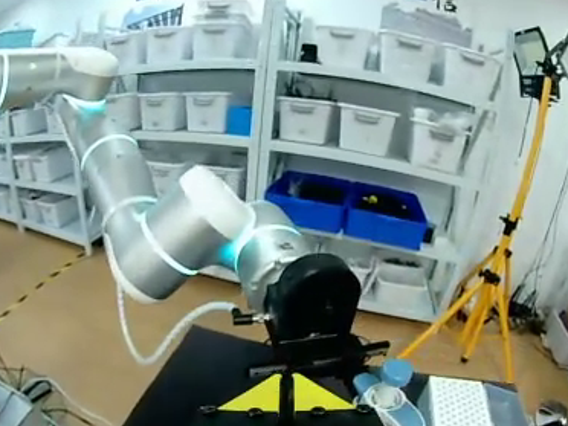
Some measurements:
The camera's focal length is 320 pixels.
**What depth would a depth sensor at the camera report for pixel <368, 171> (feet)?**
6.9 feet

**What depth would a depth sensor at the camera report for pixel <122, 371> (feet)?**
4.2 feet

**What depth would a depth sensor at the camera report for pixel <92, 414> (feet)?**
3.3 feet

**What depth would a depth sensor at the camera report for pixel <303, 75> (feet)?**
6.2 feet

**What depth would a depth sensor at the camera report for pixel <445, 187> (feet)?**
6.4 feet

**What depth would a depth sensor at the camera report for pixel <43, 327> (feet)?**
4.7 feet

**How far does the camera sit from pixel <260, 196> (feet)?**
5.7 feet

